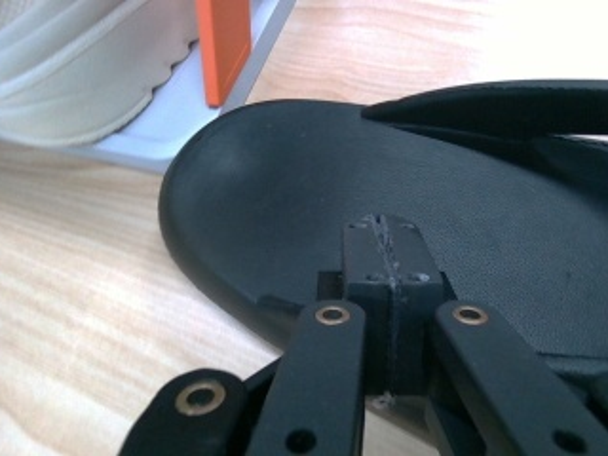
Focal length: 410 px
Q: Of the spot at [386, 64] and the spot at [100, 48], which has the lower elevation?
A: spot at [386, 64]
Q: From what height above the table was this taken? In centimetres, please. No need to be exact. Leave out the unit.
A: 15
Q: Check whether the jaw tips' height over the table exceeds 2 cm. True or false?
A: true
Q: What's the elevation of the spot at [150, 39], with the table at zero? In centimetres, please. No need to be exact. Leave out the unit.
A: 3
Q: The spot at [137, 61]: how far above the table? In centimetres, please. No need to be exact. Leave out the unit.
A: 3
